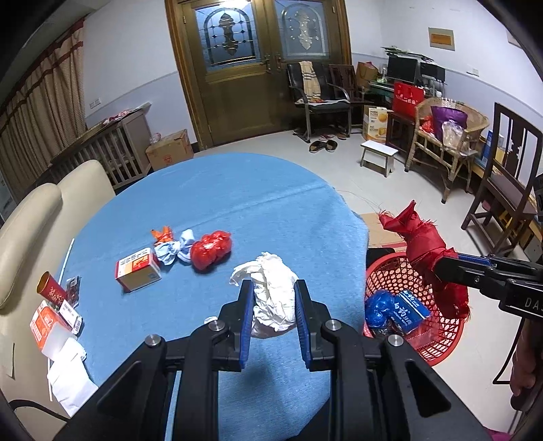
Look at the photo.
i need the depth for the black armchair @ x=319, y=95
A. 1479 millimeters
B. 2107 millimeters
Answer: B
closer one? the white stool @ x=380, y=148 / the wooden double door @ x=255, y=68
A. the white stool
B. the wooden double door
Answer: A
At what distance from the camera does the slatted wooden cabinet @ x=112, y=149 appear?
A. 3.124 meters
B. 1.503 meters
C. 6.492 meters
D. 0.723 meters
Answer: B
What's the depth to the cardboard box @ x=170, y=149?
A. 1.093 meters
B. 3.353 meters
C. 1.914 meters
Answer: C
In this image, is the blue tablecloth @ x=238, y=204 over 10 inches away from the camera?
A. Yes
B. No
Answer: A
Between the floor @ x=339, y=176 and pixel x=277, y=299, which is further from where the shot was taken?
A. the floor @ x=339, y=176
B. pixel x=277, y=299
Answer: A
